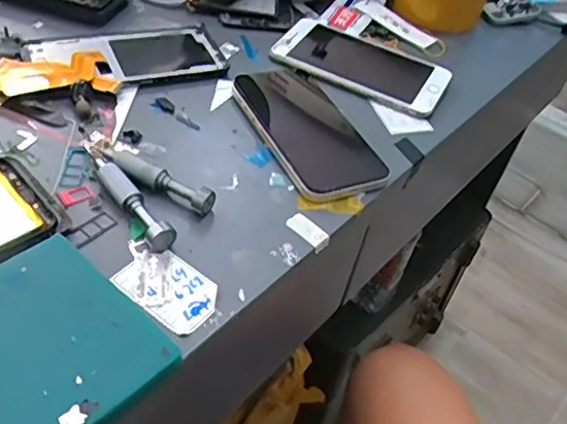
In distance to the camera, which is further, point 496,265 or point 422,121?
point 496,265

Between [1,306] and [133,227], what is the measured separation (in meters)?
0.096

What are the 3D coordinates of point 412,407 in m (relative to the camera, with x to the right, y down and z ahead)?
(0.121, 0.183, 0.562)

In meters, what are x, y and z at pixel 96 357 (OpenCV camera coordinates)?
(-0.092, 0.072, 0.294)

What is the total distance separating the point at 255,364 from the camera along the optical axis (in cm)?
76.2

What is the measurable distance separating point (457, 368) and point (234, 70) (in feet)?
2.948

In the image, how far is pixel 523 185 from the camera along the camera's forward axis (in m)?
1.773

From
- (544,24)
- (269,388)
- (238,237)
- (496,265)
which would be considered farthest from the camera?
(496,265)

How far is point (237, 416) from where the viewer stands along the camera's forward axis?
758 millimetres

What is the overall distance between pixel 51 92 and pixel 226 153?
14.6cm

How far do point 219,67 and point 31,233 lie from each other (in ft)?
0.767

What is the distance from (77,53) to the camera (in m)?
0.492

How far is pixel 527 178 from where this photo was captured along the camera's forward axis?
70.46 inches

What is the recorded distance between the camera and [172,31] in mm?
552

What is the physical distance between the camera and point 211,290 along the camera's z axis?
1.150ft

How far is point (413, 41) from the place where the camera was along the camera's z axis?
0.619m

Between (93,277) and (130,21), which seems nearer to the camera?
(93,277)

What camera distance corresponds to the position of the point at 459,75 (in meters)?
0.788

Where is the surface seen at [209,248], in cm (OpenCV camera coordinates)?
(-4.6, 2.3, 37.6)

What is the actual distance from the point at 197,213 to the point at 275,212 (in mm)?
54

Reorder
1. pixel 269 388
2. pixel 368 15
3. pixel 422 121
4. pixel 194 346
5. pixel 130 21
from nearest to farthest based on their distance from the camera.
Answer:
1. pixel 194 346
2. pixel 422 121
3. pixel 130 21
4. pixel 368 15
5. pixel 269 388

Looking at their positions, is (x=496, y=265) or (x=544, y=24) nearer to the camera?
(x=544, y=24)

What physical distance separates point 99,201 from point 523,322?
3.795ft
